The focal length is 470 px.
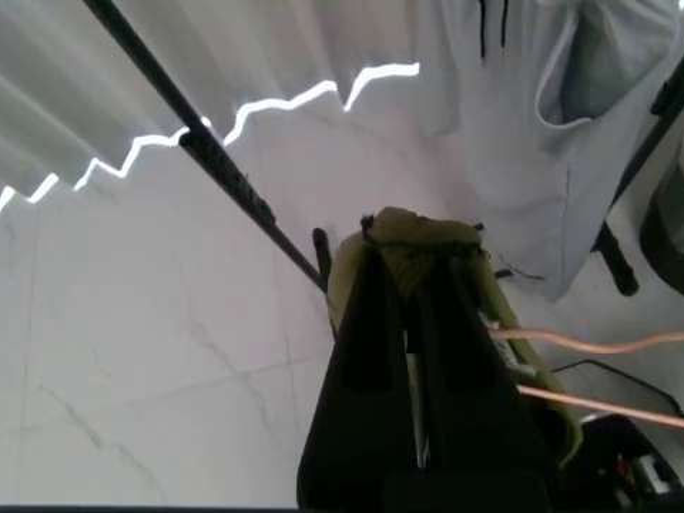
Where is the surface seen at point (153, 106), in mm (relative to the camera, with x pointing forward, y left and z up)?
(1424, 573, 458)

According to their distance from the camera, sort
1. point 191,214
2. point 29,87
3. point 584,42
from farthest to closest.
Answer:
point 191,214, point 29,87, point 584,42

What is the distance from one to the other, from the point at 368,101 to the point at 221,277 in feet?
2.35

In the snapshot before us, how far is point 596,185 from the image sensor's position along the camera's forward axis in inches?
20.46

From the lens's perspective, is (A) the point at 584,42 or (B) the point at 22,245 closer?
(A) the point at 584,42

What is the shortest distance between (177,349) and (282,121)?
0.78m

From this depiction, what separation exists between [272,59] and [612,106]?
3.766ft

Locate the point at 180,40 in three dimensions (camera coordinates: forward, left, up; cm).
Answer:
(122.8, 42.5, 56.9)

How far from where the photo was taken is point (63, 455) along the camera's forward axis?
124.7 centimetres

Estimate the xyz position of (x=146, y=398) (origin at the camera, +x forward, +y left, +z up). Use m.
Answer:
(1.265, 0.530, -0.385)

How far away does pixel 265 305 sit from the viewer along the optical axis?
130.2cm

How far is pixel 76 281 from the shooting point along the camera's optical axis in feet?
4.77

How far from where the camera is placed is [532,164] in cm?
56.8

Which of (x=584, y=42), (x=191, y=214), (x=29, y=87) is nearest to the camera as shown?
(x=584, y=42)

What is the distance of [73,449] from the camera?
1.25 metres

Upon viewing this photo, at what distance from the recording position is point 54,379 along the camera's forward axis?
134.0 cm

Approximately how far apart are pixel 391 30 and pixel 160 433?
1290 millimetres

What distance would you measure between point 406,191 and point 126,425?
100.2 centimetres

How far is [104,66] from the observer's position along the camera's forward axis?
4.078ft

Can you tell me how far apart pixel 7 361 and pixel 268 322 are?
2.665ft

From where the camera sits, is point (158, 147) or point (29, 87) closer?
point (29, 87)

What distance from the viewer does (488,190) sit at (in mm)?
731

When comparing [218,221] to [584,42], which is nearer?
[584,42]
